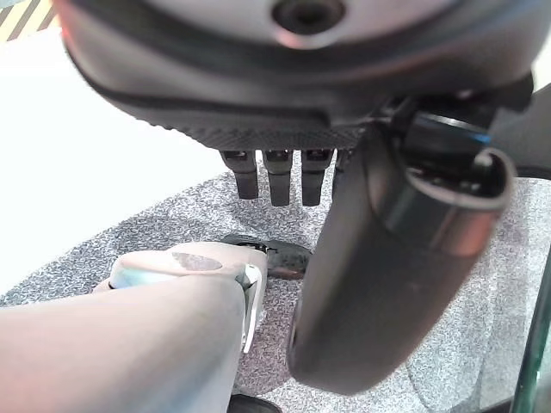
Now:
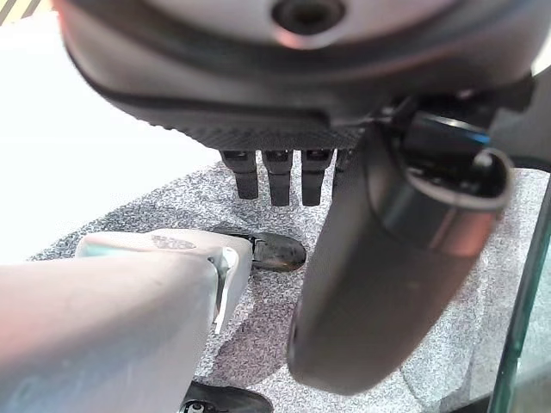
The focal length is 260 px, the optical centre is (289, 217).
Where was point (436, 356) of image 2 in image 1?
[446, 365]
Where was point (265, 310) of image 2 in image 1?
[275, 317]
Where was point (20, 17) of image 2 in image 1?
[35, 30]
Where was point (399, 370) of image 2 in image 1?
[408, 378]
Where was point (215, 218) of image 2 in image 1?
[226, 226]
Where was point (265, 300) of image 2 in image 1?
[275, 308]
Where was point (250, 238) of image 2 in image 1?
[261, 247]
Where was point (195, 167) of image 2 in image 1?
[207, 176]
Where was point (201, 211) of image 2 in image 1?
[212, 219]
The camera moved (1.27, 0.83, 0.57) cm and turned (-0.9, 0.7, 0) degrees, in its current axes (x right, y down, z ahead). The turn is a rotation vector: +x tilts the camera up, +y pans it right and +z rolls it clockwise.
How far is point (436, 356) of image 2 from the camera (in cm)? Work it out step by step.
Same point in image 1: (446, 365)
Lens distortion: small
Corrected for the turn = (446, 365) rotated by (0.9, -0.7, 0) degrees = (440, 359)
Disparity in x = 440 − 436 = 4 px, too small to triangulate
Estimated depth ≈ 52.3 cm
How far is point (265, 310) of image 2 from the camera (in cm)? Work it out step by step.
Same point in image 1: (275, 317)
Lens distortion: small
Corrected for the turn = (275, 317) rotated by (0.9, -0.7, 0) degrees = (272, 312)
Disparity in x = 272 − 265 = 7 px, too small to triangulate
Estimated depth ≈ 47.6 cm
